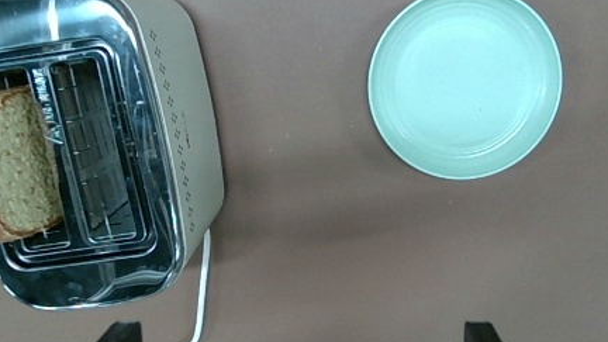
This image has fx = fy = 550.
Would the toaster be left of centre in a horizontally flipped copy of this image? No
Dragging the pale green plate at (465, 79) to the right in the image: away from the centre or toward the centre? Away from the centre
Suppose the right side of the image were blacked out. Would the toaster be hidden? No
